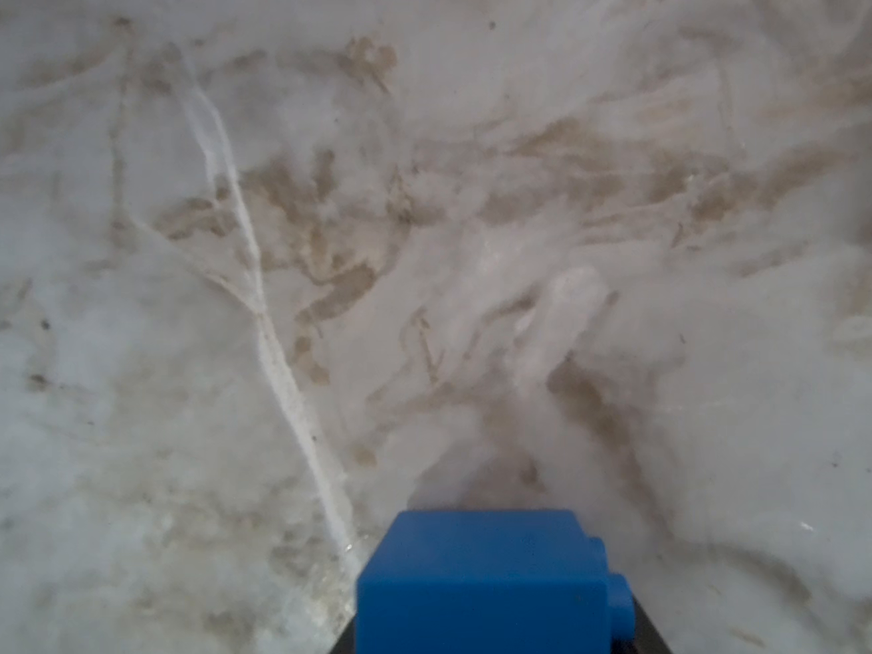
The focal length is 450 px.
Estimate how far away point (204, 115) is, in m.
0.105
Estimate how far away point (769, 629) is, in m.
0.096
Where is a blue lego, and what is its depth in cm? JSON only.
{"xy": [492, 599], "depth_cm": 6.7}
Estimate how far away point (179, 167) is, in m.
0.105
